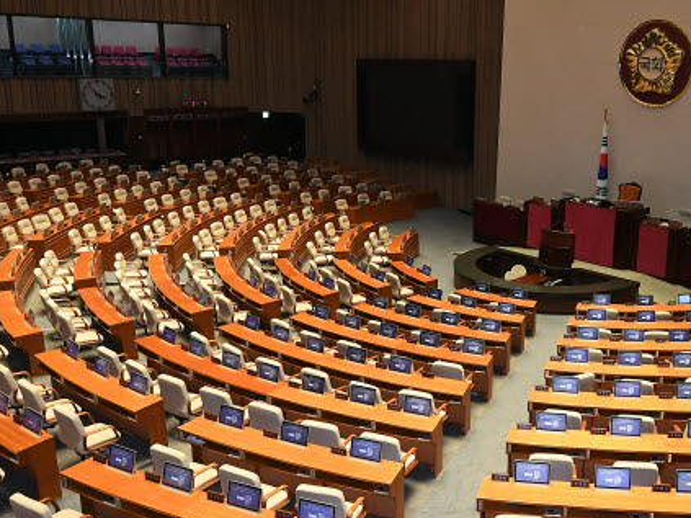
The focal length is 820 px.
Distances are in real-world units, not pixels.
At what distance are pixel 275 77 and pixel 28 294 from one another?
16213 mm

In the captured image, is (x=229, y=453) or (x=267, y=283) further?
(x=267, y=283)

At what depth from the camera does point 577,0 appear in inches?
823

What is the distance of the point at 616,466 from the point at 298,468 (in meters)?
3.28

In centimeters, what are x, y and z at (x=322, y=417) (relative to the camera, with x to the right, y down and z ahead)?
(-25, 195, 1018)

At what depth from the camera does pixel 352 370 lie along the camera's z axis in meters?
11.2

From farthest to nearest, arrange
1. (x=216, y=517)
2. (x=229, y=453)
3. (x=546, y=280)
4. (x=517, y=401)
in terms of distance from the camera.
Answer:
(x=546, y=280)
(x=517, y=401)
(x=229, y=453)
(x=216, y=517)

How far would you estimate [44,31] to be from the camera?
28.8 meters

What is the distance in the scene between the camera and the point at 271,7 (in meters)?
30.3

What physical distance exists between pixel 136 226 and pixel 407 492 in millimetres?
12684

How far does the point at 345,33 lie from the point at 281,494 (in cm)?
2362

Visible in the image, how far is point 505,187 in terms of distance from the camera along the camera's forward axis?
2391cm

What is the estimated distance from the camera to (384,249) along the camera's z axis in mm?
19535

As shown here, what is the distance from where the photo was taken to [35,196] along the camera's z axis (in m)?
23.2

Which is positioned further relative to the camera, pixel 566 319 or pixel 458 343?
pixel 566 319

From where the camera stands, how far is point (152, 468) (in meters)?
9.58

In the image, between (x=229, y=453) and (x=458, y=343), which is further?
(x=458, y=343)

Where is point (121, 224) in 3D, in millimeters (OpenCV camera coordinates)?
(-5235, -794, 20752)

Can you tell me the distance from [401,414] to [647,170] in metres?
13.0

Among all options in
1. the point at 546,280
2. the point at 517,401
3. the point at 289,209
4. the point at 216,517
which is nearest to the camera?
the point at 216,517

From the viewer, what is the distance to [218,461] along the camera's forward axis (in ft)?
30.6

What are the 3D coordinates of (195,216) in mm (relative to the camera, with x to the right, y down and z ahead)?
(-3736, -1063, 21931)

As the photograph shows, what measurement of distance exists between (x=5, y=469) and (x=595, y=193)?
1580cm
